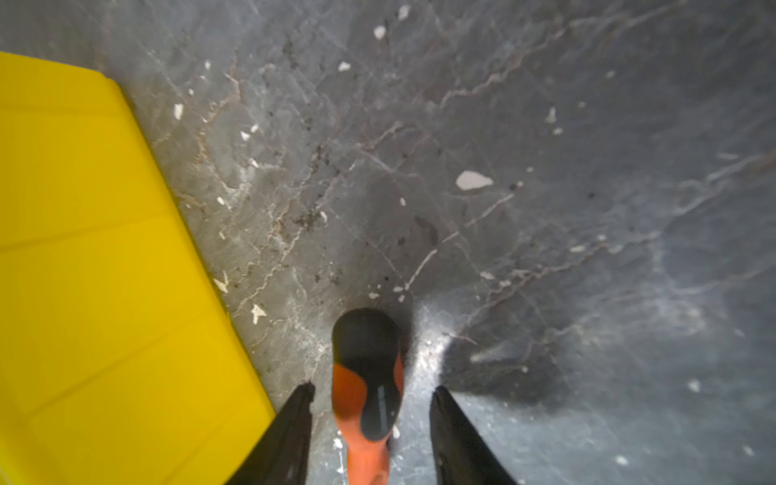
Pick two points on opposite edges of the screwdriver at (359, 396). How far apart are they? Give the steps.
Real size ≈ 2.3 cm
Edge pixels: (332, 396), (401, 396)
Apparent size = 401 - 332 = 69 px
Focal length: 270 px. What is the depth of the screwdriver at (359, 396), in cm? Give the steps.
Distance from the camera = focal length · real size / apparent size = 270 · 2.3 / 69 = 9.0 cm
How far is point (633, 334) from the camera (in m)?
0.072
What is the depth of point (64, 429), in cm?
8.2
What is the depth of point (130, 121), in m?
0.123
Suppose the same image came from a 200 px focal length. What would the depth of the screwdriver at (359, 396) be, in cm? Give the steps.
Distance from the camera = focal length · real size / apparent size = 200 · 2.3 / 69 = 6.7 cm
